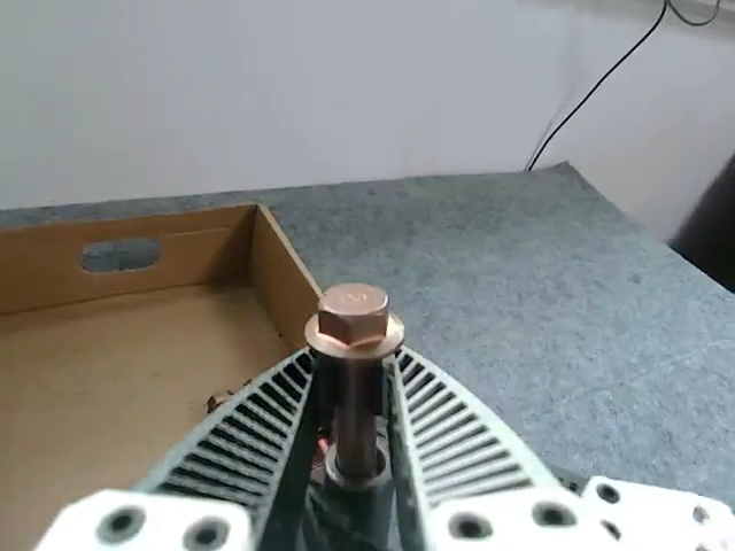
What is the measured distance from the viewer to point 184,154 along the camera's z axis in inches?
16.80

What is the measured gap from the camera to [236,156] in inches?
17.85

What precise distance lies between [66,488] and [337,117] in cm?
35.9

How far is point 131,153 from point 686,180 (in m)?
0.98

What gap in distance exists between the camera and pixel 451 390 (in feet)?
0.34

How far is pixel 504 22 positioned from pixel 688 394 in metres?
0.38

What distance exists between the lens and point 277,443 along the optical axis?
94 millimetres

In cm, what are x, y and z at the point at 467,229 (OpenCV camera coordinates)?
(10.6, -4.9, 54.5)

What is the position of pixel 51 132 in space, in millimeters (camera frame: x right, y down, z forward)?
(-222, -100, 364)

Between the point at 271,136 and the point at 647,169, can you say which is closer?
the point at 271,136

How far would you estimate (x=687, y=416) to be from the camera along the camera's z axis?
1.307 feet

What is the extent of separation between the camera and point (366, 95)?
48.4 centimetres

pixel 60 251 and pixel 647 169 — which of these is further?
pixel 647 169

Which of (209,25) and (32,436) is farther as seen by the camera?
(209,25)

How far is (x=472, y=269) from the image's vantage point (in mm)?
488

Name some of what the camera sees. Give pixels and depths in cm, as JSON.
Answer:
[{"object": "copper six-sided-head bolt", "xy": [355, 325], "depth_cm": 11.3}]

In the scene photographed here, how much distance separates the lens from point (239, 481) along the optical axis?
84 millimetres

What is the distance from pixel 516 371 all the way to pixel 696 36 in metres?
0.60
